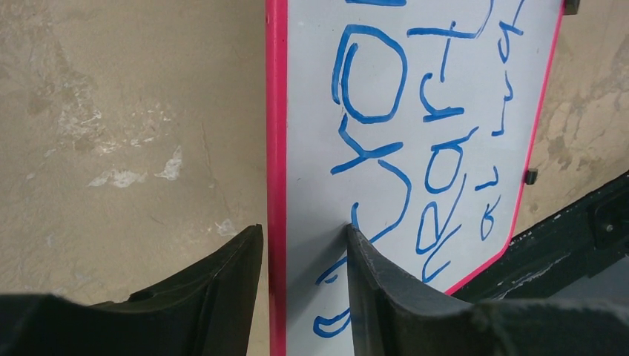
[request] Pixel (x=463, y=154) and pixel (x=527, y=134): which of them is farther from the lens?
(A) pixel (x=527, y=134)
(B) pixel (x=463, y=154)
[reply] A
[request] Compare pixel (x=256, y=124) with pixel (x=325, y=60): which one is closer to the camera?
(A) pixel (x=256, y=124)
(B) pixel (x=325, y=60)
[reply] B
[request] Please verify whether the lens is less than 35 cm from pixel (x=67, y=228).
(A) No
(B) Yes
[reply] B
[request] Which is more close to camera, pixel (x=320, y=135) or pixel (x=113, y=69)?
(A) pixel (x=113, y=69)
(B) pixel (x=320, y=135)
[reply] B
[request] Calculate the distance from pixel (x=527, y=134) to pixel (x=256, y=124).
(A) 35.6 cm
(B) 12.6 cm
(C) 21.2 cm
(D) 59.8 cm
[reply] C
